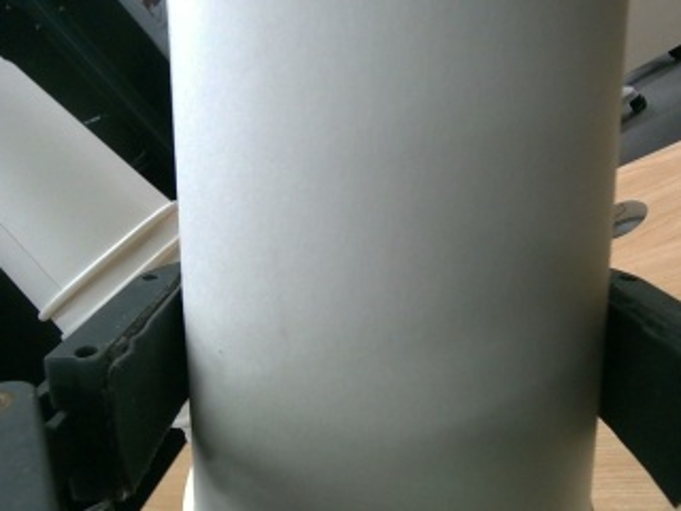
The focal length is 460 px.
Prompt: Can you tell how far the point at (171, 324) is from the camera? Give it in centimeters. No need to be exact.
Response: 8 cm

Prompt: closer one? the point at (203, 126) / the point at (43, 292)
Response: The point at (203, 126)

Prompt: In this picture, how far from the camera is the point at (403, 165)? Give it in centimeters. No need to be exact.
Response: 6 cm

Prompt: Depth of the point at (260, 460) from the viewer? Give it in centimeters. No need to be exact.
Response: 7 cm

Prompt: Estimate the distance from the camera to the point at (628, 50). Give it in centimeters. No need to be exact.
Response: 124 cm

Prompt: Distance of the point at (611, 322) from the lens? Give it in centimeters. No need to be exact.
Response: 8 cm

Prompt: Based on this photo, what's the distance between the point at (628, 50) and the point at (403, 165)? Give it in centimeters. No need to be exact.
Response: 152 cm

